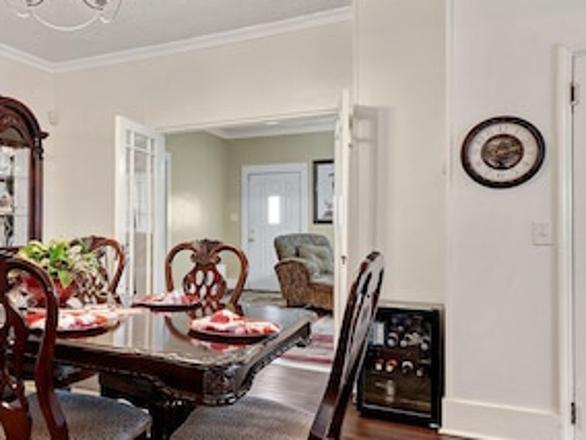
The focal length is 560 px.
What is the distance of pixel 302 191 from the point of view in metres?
8.68

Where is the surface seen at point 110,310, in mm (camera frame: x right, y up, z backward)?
(-776, -383, -2239)

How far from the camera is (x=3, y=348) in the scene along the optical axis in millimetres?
1463

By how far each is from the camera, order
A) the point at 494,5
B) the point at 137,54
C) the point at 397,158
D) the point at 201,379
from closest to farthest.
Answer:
1. the point at 201,379
2. the point at 494,5
3. the point at 397,158
4. the point at 137,54

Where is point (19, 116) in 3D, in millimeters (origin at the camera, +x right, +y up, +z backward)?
(-2147, 813, -4010)

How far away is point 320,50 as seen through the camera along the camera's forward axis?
14.0ft

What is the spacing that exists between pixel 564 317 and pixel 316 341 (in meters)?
2.46

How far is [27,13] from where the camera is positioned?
11.8 ft

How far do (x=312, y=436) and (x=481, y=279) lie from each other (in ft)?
6.02

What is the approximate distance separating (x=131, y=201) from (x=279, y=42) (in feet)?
5.61

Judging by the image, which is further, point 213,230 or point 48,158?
point 213,230

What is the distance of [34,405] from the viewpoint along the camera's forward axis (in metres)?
1.78

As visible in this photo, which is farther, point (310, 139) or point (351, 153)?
point (310, 139)

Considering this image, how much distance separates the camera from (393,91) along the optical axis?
148 inches

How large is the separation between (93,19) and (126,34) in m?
0.53

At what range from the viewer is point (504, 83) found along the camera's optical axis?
3.17m

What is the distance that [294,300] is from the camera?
23.4ft

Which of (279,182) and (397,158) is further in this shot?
(279,182)

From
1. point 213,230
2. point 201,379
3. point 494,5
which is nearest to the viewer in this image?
point 201,379

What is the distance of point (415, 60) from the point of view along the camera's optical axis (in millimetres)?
3709

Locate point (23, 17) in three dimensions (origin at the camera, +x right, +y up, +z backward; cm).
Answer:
(-195, 147, -369)

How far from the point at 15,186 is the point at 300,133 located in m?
5.23

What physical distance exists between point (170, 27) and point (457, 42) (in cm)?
214
